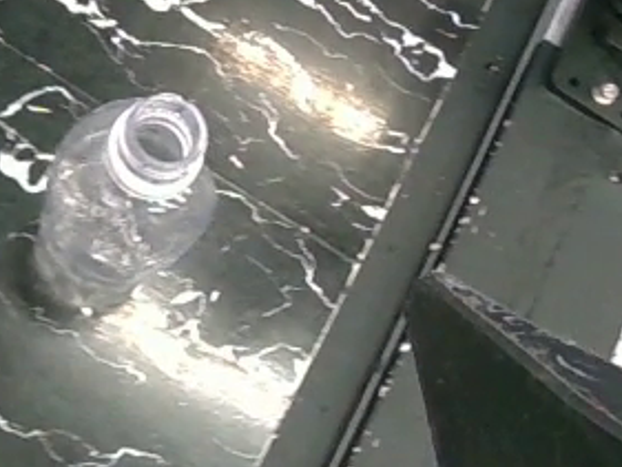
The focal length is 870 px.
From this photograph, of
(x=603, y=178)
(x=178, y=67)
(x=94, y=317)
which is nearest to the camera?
(x=94, y=317)

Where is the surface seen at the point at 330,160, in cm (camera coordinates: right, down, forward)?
(1.0, -4.3, 51.1)

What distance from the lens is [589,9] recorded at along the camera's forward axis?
581 mm

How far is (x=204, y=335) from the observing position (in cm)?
46.8

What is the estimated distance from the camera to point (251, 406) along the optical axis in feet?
1.54

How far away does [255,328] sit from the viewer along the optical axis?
1.569 ft

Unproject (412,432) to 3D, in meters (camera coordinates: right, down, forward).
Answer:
(0.054, 0.109, 0.495)

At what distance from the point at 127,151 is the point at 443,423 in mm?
160

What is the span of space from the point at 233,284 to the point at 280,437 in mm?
86

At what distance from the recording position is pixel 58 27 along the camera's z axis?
0.47 metres

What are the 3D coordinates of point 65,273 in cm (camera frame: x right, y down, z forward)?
(-10.6, 1.7, 36.5)

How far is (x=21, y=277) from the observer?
1.449 ft

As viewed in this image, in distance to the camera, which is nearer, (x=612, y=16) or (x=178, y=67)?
(x=178, y=67)

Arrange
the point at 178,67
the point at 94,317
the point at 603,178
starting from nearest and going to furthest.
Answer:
the point at 94,317
the point at 178,67
the point at 603,178

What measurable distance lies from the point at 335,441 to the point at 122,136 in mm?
274

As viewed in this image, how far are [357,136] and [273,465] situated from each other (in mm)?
195

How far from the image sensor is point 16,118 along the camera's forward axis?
455mm

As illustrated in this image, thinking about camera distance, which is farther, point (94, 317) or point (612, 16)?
point (612, 16)

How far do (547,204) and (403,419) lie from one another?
16.2 cm

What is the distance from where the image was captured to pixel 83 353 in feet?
1.46

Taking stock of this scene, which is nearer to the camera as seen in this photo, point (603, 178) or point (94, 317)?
point (94, 317)

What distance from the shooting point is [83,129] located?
29.9 cm

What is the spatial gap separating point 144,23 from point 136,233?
23.0cm
